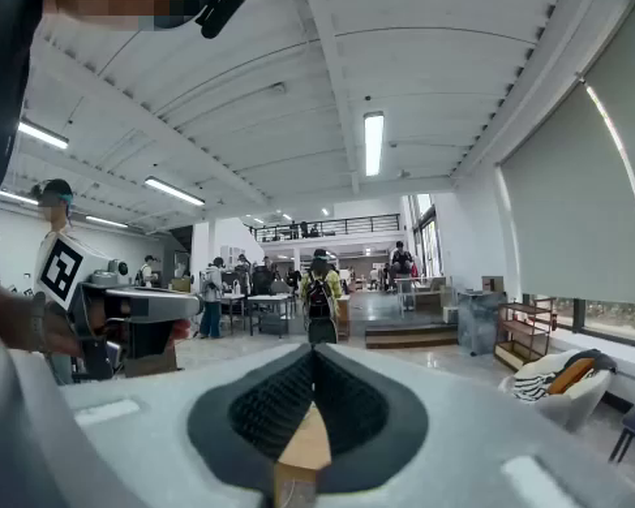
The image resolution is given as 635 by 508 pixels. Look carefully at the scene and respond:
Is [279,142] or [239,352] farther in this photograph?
[239,352]

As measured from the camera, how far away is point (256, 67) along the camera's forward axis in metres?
1.235

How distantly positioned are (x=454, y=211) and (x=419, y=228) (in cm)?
115.1

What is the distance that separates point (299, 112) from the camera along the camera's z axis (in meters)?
1.853

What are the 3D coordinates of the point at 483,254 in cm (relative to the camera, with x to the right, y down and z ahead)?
(273.5, 3.4, 273.6)

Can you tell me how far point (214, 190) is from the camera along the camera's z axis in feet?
11.283

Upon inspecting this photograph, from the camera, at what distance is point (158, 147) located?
1992 mm

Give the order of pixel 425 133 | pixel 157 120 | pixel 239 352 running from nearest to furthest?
pixel 157 120 → pixel 425 133 → pixel 239 352

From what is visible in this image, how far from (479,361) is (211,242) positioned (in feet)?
17.369

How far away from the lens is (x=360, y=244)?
16.223 ft

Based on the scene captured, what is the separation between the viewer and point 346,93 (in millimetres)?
1497

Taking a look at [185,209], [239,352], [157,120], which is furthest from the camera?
[185,209]

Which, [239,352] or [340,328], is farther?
[340,328]

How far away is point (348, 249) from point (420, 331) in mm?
2598

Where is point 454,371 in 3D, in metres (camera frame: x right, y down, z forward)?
(1.593, 1.379, 1.861)

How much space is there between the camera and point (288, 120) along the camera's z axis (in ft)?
6.410

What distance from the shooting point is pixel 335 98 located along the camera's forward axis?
1552 millimetres

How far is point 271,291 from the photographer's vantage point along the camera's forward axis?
423.6cm

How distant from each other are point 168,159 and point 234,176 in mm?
1049

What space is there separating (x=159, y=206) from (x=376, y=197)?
15.742ft

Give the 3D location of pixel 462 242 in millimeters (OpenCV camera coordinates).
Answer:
(2860, -197, 3425)

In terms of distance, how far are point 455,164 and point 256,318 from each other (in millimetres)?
4998

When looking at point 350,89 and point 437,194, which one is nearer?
point 350,89
